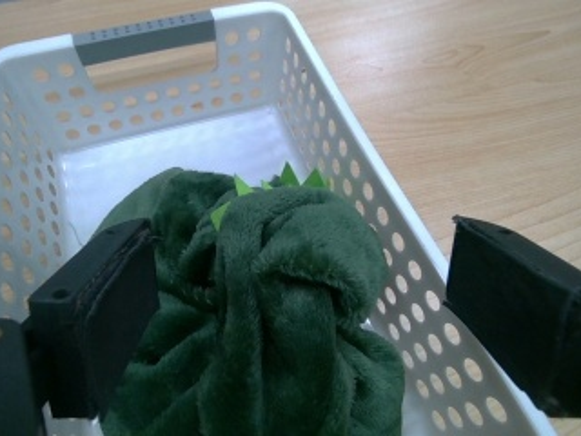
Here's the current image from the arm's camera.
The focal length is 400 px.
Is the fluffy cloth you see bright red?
No, it's dark green.

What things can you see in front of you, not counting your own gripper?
A basket, green plush fabric, a wooden surface

Is the grey handle strip seen at column 151, row 37 nearer to the camera than the point at column 549, row 118, or the other way round?
the grey handle strip seen at column 151, row 37

Please report the distance between the lens and the point at column 240, row 115. No need to be exact.
282 mm

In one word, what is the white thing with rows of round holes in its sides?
Basket

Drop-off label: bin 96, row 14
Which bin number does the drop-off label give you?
The label gives bin 96.

